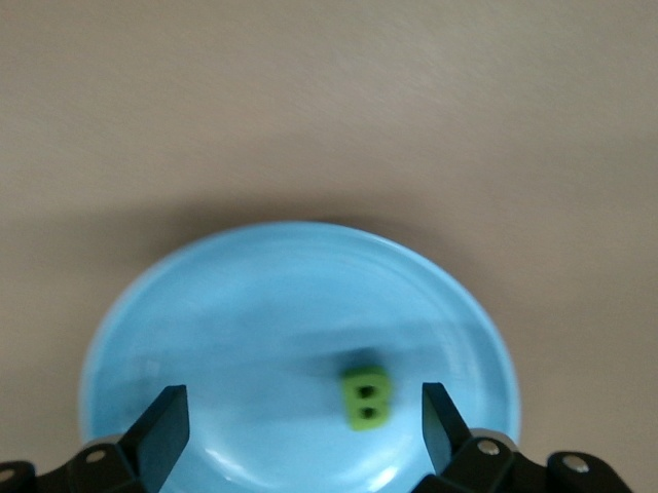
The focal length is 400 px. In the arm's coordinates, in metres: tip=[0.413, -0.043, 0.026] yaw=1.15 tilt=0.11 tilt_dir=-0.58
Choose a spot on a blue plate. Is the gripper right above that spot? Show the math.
Blue plate: pixel (206, 339)
Going straight down, the gripper lands at: (309, 354)
Error right in the picture ≈ -0.050 m
Error up in the picture ≈ 0.011 m
Picture right, in the arm's axes = (cos(yaw), sin(yaw)) = (cos(1.15), sin(1.15)) = (0.408, 0.913)
Picture up, in the arm's axes = (-sin(yaw), cos(yaw)) = (-0.913, 0.408)
Move = error right × picture right + error up × picture up = -0.050 × (0.408, 0.913) + 0.011 × (-0.913, 0.408) = (-0.030, -0.041) m
New position = tip + move = (0.413, -0.043) + (-0.030, -0.041) = (0.383, -0.084) m
Length of the move = √((-0.030)² + (-0.041)²) = 0.051 m
Lined up (within 0.02 m)? 0.051 ≥ 0.02, so no
